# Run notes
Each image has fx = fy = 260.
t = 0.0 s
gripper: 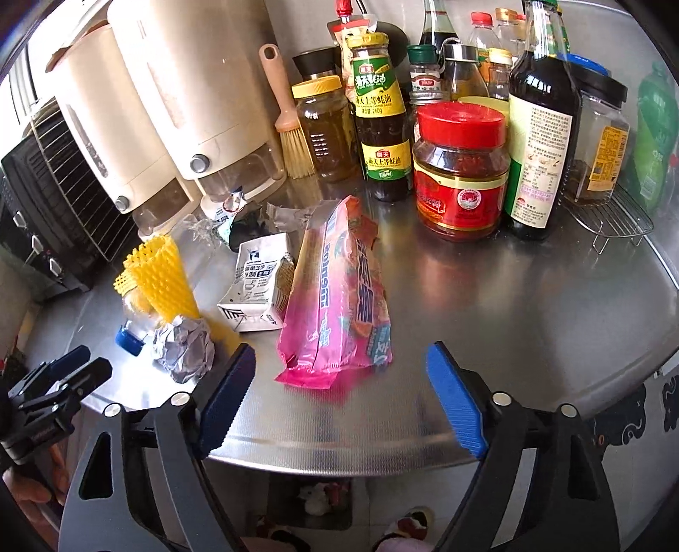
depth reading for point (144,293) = 0.17 m.
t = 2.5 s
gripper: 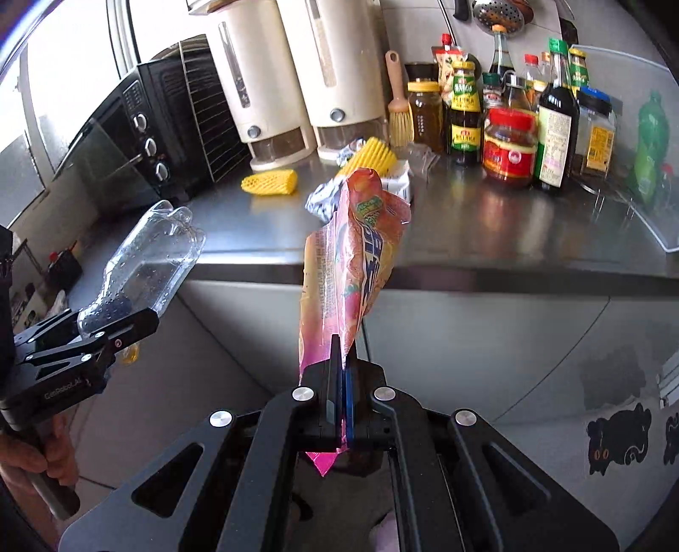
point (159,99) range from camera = 0.34 m.
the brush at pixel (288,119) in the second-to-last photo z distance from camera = 0.30 m.
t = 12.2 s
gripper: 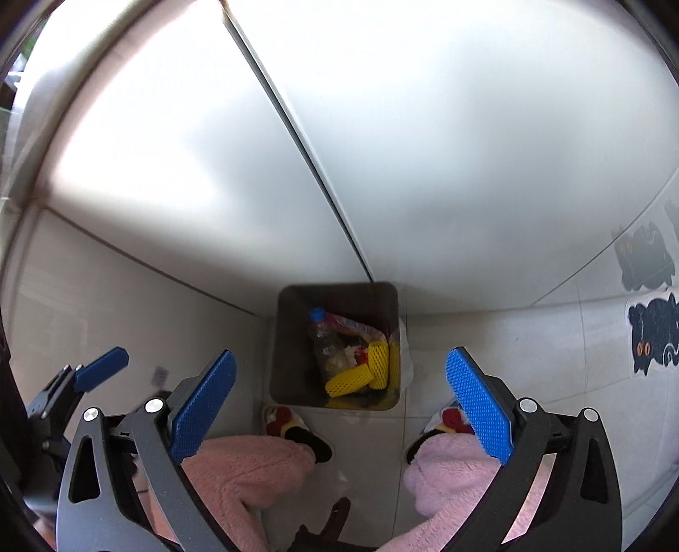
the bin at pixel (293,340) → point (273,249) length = 0.20 m.
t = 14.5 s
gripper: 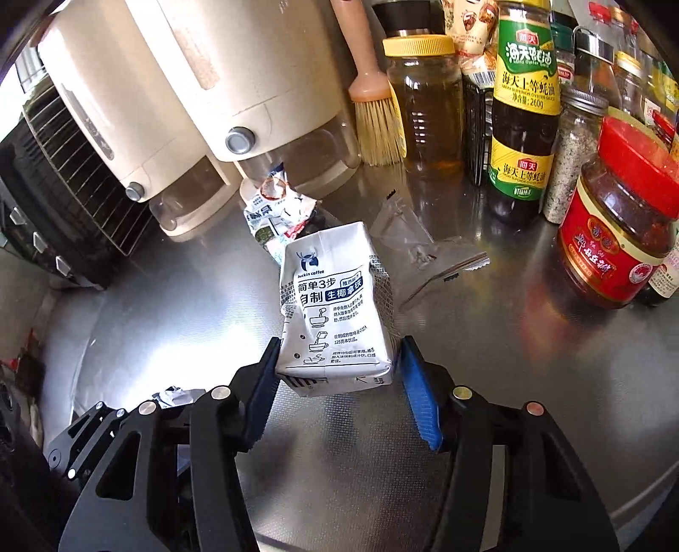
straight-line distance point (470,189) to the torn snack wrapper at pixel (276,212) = 0.18 m.
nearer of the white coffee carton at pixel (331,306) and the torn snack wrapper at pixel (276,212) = The white coffee carton.
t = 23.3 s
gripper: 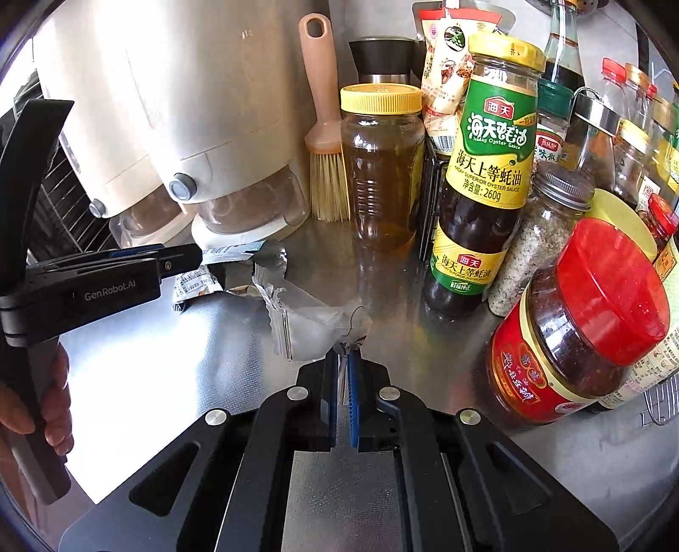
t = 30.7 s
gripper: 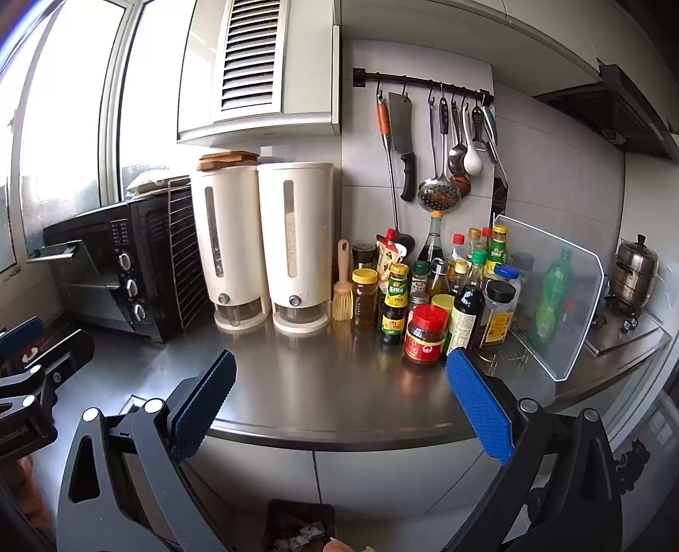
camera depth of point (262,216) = 0.54 m.
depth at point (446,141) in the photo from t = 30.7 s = 0.56 m.
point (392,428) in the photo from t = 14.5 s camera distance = 0.13 m.
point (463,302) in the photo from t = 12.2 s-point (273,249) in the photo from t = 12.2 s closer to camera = Point (273,249) in the photo from t = 12.2 s.
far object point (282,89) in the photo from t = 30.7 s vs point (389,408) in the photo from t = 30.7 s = Point (282,89) in the photo from t = 30.7 s.
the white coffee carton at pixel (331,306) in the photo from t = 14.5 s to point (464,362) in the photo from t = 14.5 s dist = 0.09 m.
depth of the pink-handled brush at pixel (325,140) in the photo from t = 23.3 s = 0.21 m.
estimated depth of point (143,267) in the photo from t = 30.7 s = 0.46 m.
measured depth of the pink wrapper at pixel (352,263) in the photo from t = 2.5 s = 0.12 m.
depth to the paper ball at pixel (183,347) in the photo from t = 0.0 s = 0.16 m.
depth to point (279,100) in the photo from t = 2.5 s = 0.42 m.
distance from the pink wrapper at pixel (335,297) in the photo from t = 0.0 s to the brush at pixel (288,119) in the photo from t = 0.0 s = 0.27 m.
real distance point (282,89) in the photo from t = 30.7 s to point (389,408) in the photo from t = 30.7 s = 0.71 m.
